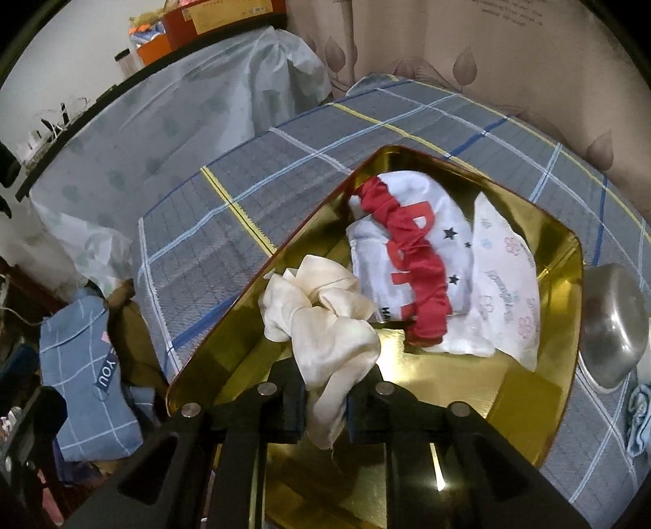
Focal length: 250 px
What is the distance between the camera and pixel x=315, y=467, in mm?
Depth: 113 mm.
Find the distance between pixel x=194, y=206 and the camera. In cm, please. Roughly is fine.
Looks like 24 cm.
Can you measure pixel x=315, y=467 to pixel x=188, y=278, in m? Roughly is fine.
The distance is about 0.17 m.
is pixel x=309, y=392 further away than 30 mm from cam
Yep
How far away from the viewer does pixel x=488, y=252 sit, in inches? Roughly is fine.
Its depth is about 5 in.
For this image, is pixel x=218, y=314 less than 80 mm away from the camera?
Nope
